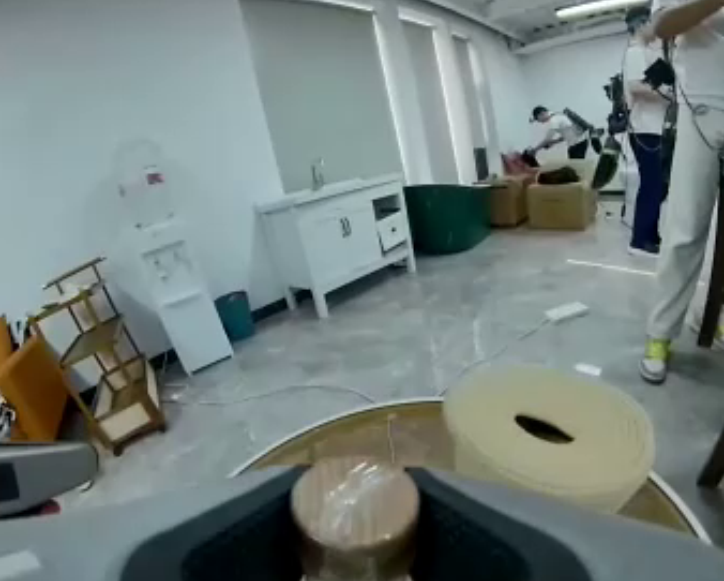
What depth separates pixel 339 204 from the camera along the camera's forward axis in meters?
2.04

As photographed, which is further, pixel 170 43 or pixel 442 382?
pixel 170 43

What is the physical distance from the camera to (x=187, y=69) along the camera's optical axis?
5.685ft

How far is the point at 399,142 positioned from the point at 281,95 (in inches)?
51.44

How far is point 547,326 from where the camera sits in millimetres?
1393

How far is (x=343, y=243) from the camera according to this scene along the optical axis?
2.10 metres

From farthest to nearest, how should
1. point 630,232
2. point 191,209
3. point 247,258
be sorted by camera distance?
point 630,232 → point 247,258 → point 191,209

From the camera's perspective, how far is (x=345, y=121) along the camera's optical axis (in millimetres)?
2669

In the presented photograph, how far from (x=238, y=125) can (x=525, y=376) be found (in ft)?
7.58

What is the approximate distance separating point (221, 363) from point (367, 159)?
84.57 inches

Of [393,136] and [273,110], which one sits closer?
[273,110]

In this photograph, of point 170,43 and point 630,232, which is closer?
point 170,43

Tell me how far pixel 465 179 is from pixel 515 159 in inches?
33.51

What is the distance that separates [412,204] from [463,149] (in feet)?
5.60

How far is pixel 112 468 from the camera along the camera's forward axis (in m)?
1.03

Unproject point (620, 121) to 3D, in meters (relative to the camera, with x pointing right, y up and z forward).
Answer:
(1.748, 1.179, 1.732)

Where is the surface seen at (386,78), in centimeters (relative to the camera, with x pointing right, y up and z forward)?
(24.1, 211.0, 291.5)

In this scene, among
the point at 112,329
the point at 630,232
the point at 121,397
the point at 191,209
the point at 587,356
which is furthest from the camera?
the point at 630,232

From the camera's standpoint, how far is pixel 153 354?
71.68 inches

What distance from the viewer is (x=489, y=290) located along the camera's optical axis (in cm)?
192.7

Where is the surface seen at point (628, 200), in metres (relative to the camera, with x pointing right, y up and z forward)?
(3.727, 1.311, 3.723)

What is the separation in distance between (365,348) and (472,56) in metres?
4.22

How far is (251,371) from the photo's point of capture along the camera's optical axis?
62.47 inches
